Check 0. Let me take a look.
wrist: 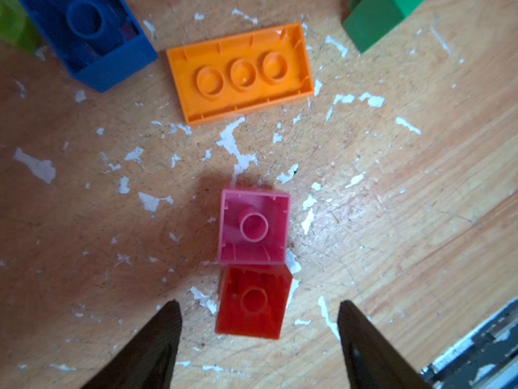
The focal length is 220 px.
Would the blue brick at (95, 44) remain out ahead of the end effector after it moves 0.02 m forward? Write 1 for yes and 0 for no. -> 1
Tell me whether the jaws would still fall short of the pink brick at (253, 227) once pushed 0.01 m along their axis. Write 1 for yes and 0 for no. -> 1
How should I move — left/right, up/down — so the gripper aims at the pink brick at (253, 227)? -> 0.002 m left and 0.025 m up.
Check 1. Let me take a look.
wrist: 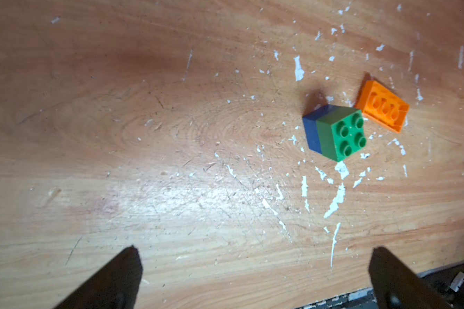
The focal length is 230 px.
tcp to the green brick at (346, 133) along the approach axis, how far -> 0.097 m forward.
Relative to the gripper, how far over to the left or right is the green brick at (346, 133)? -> About 0.072 m right, I think.
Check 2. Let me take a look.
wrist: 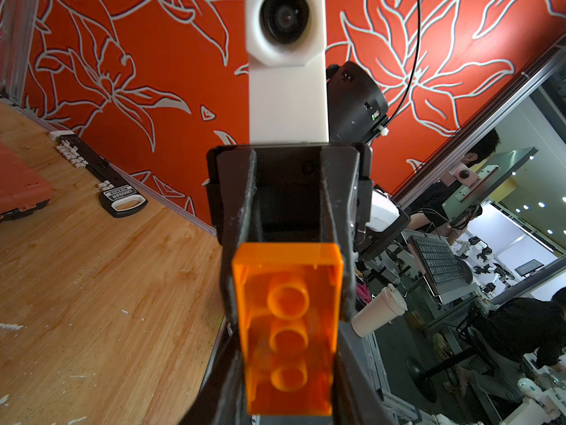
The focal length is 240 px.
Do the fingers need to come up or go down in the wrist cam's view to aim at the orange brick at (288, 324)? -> Nudge it up.
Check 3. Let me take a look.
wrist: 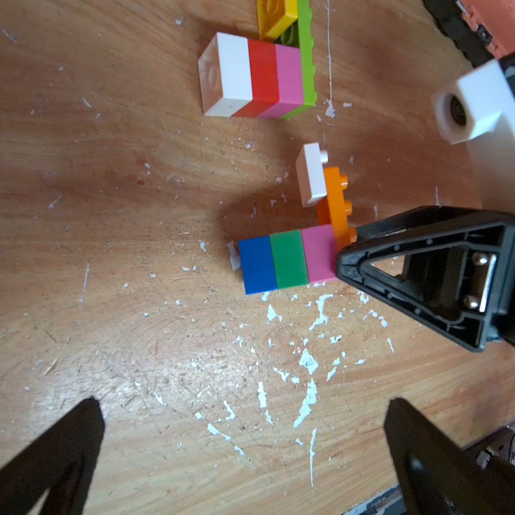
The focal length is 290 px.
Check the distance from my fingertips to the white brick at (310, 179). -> Around 0.130 m, I'd say.
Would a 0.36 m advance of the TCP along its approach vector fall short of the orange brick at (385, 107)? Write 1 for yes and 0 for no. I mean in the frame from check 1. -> 0
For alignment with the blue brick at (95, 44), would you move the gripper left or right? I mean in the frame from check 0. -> Left, no doubt.
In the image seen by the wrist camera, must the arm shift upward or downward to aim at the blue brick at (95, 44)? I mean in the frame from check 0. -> I'd say up.
